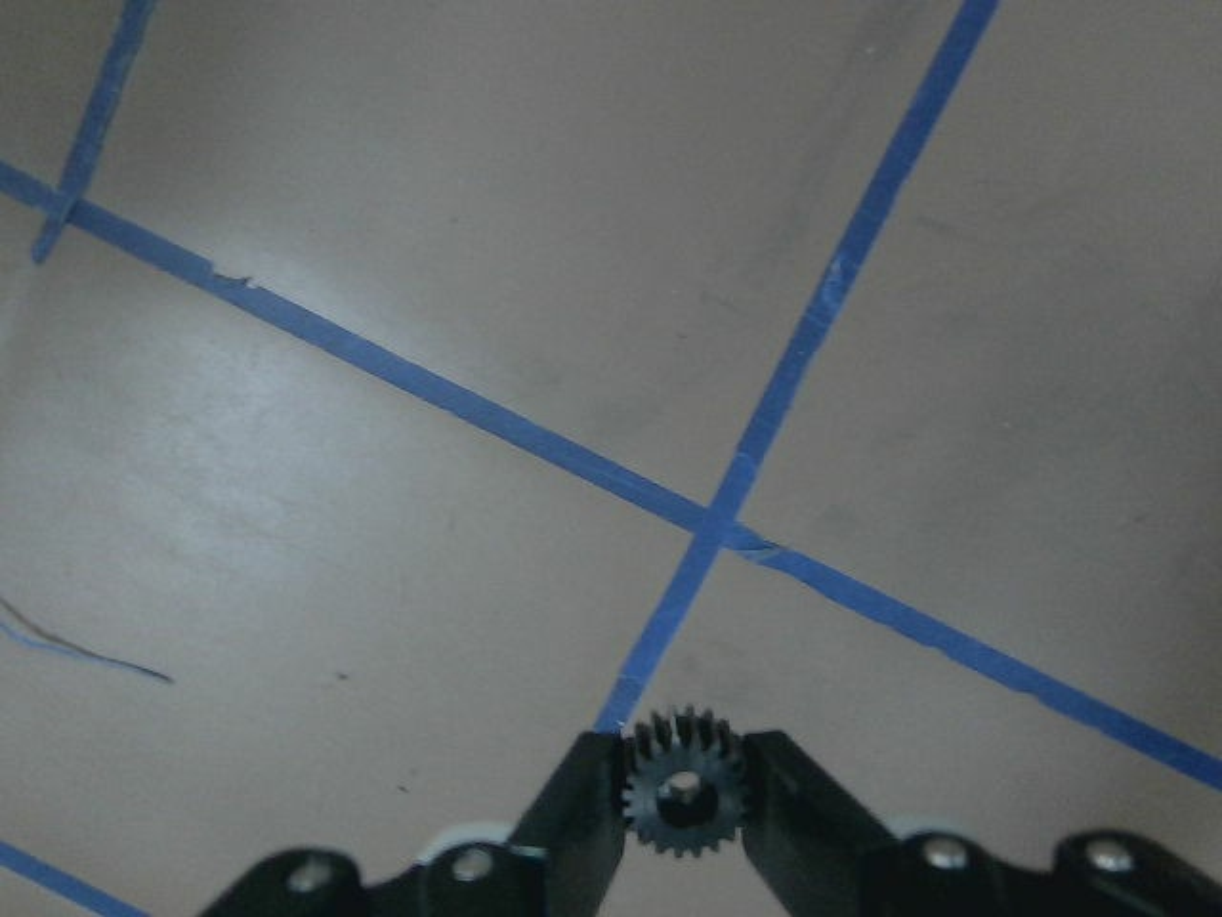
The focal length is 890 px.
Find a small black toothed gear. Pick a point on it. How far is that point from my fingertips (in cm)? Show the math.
Where the fingertips would meet: pixel (680, 778), depth ~ 16.0 cm
Small black toothed gear: pixel (684, 793), depth ~ 14.2 cm
Forward = object depth - fingertip depth = 14.2 - 16.0 = -1.8 cm
Right of the fingertips ~ -0.1 cm
Down from the fingertips ~ -0.4 cm
Distance = sqrt(forward**2 + right**2 + down**2) = sqrt((-1.8)**2 + (-0.1)**2 + (-0.4)**2) = 1.8 cm
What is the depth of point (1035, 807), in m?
0.312
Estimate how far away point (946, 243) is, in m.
0.287
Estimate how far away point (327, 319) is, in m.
0.303
